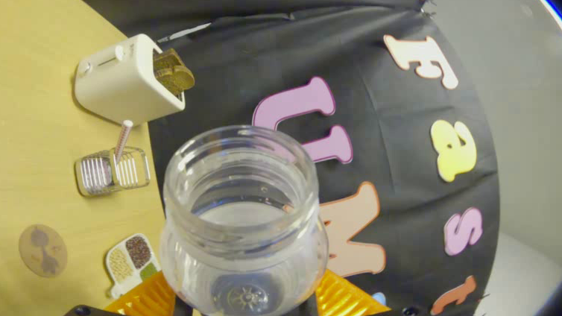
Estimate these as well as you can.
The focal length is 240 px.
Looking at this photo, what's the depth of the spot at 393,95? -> roughly 0.805 meters
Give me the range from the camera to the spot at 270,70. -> roughly 0.836 meters
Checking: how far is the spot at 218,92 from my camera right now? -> roughly 0.820 meters
